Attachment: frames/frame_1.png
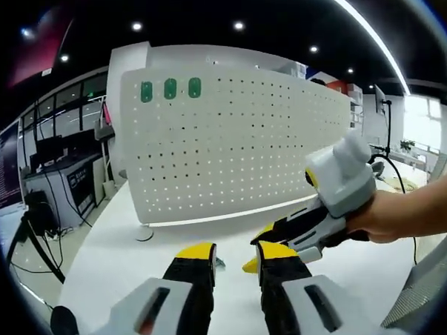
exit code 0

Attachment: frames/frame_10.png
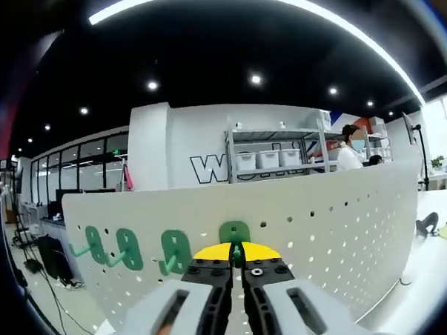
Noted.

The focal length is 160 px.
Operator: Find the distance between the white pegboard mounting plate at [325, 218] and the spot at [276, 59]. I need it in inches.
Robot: 108.1 in
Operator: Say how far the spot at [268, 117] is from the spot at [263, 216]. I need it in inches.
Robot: 117.0 in
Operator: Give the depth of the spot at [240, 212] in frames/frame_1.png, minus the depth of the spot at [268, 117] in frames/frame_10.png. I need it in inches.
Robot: -94.1 in
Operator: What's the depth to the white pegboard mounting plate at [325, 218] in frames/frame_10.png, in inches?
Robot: 5.1 in
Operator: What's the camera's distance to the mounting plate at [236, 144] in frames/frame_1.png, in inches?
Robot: 13.7 in
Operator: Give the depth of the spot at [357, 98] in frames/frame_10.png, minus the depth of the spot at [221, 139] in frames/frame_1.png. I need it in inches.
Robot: 88.8 in
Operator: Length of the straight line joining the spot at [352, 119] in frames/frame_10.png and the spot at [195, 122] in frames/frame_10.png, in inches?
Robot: 157.2 in
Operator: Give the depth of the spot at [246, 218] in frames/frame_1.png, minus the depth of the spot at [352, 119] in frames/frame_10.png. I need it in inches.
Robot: -103.3 in
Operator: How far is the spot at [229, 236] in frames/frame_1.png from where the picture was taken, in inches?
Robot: 12.7 in
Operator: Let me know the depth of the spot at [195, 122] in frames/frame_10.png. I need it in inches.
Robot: 106.1 in
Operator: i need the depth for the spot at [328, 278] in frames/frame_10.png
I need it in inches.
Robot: 4.8 in
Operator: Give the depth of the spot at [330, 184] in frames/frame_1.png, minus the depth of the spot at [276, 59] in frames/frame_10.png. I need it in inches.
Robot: -75.2 in
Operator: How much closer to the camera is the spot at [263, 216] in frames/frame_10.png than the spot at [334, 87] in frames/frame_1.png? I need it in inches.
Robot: 121.7 in
